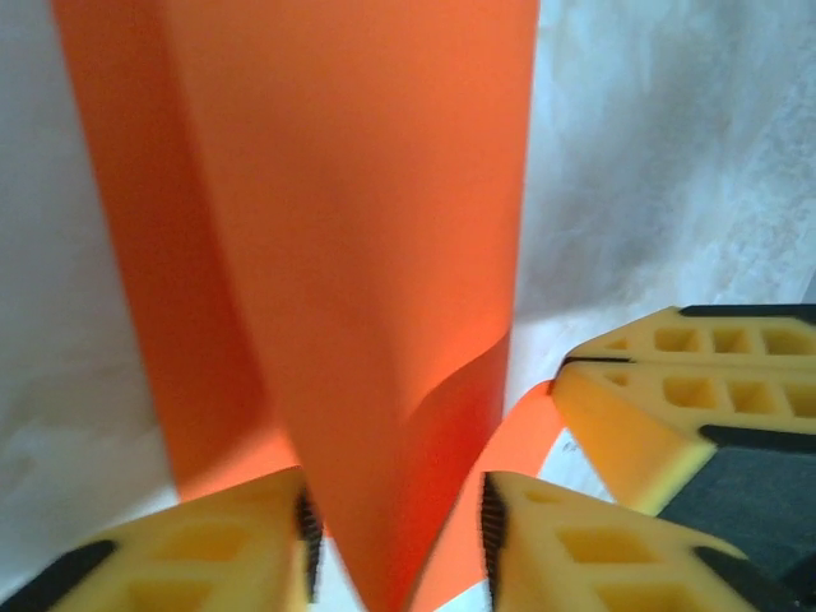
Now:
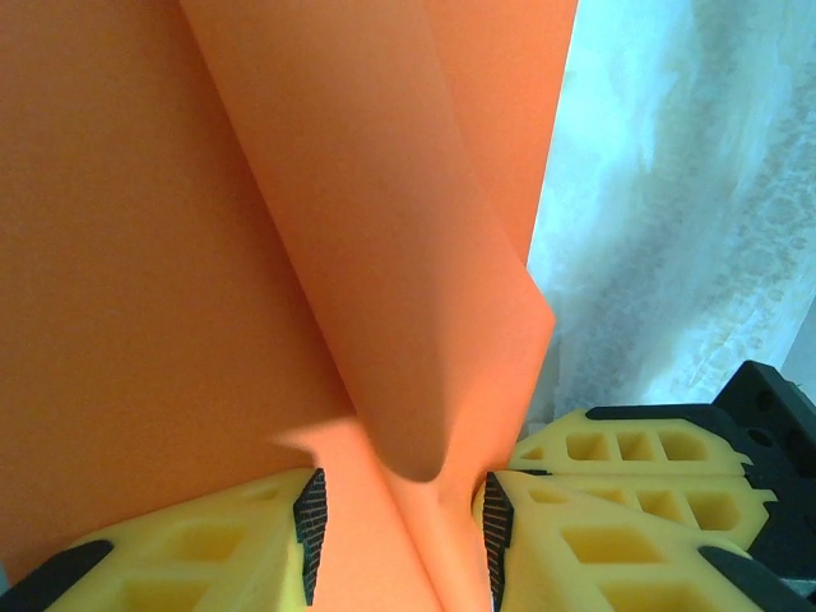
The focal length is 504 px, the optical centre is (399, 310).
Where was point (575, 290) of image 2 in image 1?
[585, 193]
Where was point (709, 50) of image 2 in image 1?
out of view
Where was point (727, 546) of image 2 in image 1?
on the gripper
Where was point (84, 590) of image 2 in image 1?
on the gripper
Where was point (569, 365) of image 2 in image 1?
[581, 268]
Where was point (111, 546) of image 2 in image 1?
on the gripper
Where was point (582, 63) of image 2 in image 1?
out of view
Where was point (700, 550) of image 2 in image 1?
on the gripper
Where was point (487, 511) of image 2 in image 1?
on the gripper
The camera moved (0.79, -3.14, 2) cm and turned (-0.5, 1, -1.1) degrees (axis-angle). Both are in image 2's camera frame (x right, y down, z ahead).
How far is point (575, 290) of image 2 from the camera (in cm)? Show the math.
Match in image 1: (585, 193)
Lens distortion: small
Without the rotation = (585, 193) rotated by (0.5, -1, 1.1) degrees = (578, 193)
Parallax in y = 193 - 290 = -97 px
Pixels from centre = 193 - 310 = -117 px
Depth = (focal length * move down - pixels from centre * move ahead) / parallax = (504 * (-3.14) - (-117) * 2) / (-97) = (-1582.56 - (-234)) / (-97) = -1348.56 / (-97) = 13.9 cm
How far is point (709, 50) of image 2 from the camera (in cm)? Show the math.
Match in image 1: out of view, so can't triangulate
Depth ≈ 14.0 cm
